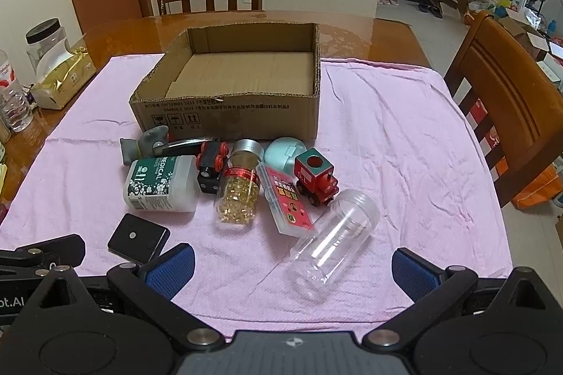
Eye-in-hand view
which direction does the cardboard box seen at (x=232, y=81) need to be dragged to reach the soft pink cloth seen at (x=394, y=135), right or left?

Right.

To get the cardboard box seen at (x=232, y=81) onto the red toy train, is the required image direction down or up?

Down.

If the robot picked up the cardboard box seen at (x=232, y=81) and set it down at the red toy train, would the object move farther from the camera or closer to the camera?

Closer.

